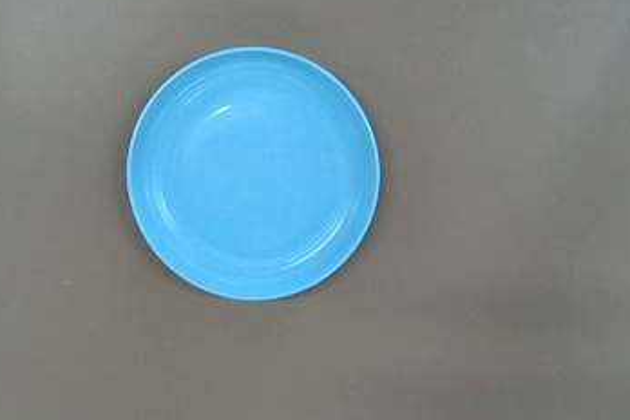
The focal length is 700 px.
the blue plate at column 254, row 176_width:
20.1 cm
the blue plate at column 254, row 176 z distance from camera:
56.7 cm
